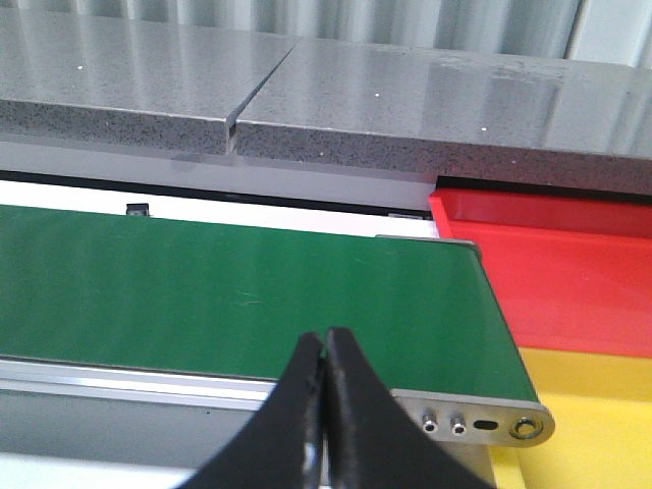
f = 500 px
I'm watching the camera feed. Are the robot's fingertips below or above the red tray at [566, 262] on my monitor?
below
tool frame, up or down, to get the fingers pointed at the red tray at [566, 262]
down
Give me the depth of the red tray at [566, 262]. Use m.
approx. 0.497 m
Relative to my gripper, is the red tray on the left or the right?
right
